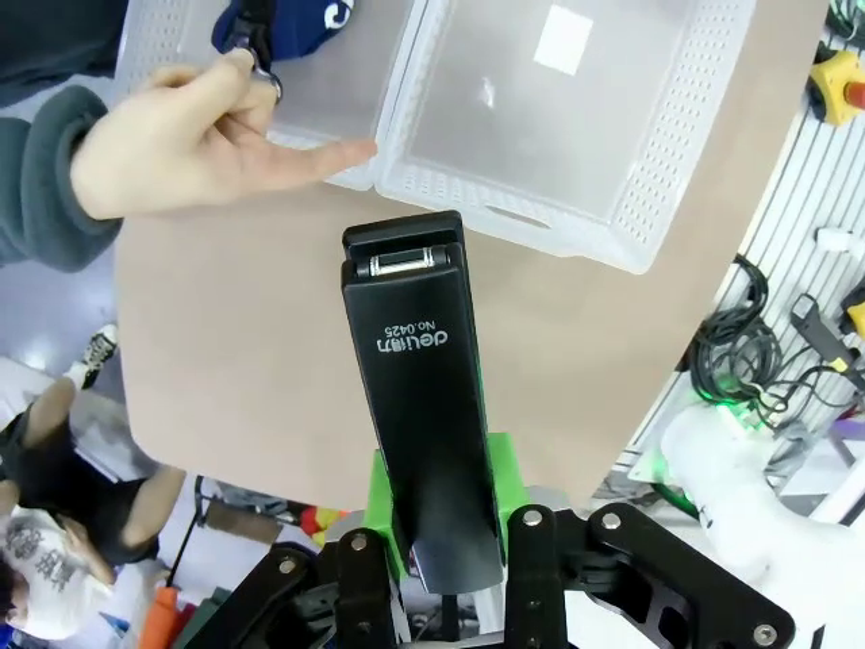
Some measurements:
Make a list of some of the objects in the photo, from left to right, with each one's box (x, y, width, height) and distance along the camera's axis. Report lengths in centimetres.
1. black and white shoe: [66, 324, 53, 65]; 141.1 cm
2. clear plastic basket: [118, 0, 308, 189]; 34.7 cm
3. dark blue cloth: [212, 0, 143, 61]; 26.4 cm
4. clear plastic basket: [376, 0, 378, 273]; 36.4 cm
5. coiled black cable: [687, 254, 96, 150]; 61.2 cm

